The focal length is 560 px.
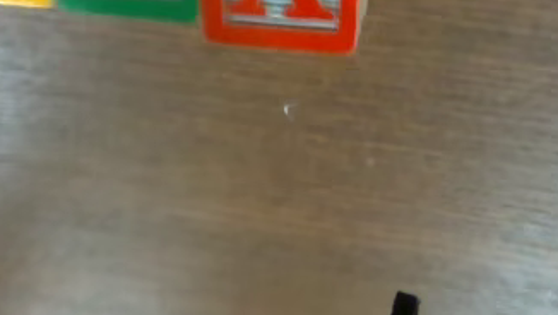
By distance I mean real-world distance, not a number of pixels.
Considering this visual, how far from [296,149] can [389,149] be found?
0.025 metres

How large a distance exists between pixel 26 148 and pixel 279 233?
8.0 centimetres

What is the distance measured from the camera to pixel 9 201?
0.611ft

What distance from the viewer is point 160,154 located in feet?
0.539

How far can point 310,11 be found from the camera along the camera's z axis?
104 mm

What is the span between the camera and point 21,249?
0.196m

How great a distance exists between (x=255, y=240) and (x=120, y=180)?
45 mm

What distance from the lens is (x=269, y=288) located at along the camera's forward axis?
0.182m

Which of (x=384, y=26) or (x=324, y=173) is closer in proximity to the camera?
(x=384, y=26)

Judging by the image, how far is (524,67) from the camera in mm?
129

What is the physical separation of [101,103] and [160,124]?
17 millimetres

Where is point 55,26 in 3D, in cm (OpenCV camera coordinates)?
(-5.8, -3.4, 15.1)

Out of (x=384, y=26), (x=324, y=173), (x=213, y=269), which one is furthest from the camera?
(x=213, y=269)

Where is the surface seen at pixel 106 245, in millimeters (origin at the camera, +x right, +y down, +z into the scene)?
(-56, 29, 187)

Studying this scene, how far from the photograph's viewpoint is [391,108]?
0.142m

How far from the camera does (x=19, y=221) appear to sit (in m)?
0.190

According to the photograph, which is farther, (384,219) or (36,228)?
(36,228)

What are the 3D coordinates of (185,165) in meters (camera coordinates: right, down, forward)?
(-0.027, 0.002, 0.164)

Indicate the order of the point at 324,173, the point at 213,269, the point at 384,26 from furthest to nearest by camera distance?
the point at 213,269 → the point at 324,173 → the point at 384,26

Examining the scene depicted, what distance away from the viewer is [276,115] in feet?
0.491

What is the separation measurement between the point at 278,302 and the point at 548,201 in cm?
9.0

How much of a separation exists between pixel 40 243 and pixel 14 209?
14mm

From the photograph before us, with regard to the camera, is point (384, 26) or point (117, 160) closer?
point (384, 26)
